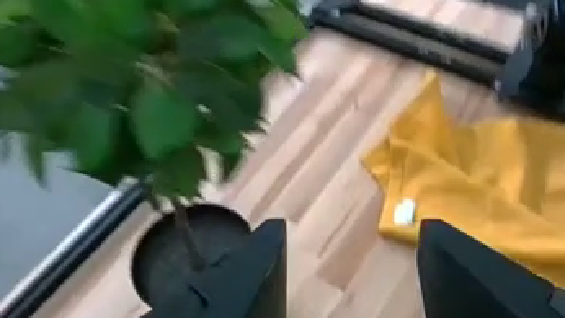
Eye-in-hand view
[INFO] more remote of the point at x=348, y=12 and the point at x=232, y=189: The point at x=348, y=12
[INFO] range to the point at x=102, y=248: 64 cm
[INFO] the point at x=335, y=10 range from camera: 87 cm
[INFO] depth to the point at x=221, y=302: 7 cm
